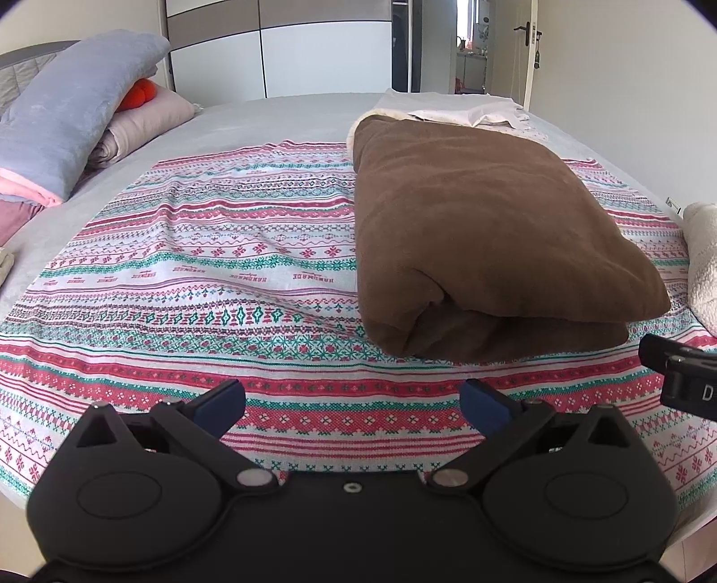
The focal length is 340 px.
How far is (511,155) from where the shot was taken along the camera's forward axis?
321 mm

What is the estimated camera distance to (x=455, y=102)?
1.059 m

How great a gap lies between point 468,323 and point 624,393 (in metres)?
0.164

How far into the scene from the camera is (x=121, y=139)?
762mm

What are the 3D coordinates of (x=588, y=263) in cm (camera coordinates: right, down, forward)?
(17.2, -2.9, 19.7)

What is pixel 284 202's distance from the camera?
448 mm

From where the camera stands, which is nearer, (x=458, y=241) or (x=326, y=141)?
(x=458, y=241)

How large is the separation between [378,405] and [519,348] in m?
0.113

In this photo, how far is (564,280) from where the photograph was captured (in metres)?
0.191

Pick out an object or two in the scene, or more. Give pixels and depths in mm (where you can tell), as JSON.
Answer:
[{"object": "patterned sheet", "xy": [215, 251], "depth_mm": 365}, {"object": "pillows", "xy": [76, 108]}]

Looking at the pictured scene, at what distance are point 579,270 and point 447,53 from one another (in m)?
4.040

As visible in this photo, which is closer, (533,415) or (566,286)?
(533,415)

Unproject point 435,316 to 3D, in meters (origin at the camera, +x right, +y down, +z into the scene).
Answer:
(0.056, 0.008, 0.214)

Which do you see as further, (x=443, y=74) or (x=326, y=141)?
(x=443, y=74)

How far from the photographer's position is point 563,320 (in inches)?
8.60

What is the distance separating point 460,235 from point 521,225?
55 millimetres

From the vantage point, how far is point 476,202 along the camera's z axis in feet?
0.762

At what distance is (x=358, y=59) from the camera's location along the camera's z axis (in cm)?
172.4
